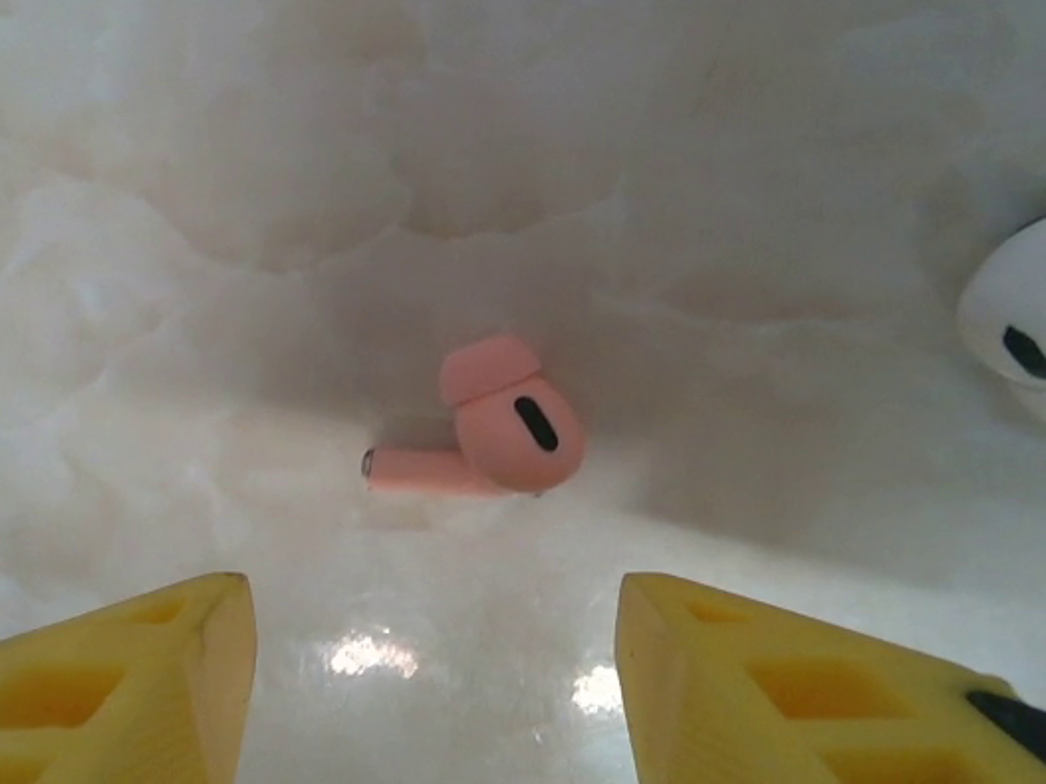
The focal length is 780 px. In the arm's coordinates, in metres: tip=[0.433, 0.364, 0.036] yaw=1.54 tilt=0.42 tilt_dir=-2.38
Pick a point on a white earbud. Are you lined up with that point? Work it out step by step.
White earbud: at (1017, 318)
Where the gripper would land: (481, 533)
Error right in the picture ≈ 0.061 m
Error up in the picture ≈ 0.037 m
Picture right, in the arm's axes = (cos(yaw), sin(yaw)) = (cos(1.54), sin(1.54)) = (0.031, 1.000)
Picture up, in the arm's axes = (-sin(yaw), cos(yaw)) = (-1.000, 0.031)
Move = error right × picture right + error up × picture up = 0.061 × (0.031, 1.000) + 0.037 × (-1.000, 0.031) = (-0.035, 0.062) m
Target = tip + move = (0.433, 0.364) + (-0.035, 0.062) = (0.398, 0.426) m
Distance to move = √((-0.035)² + 0.062²) = 0.071 m
Lined up (within 0.02 m)? 0.071 ≥ 0.02, so no
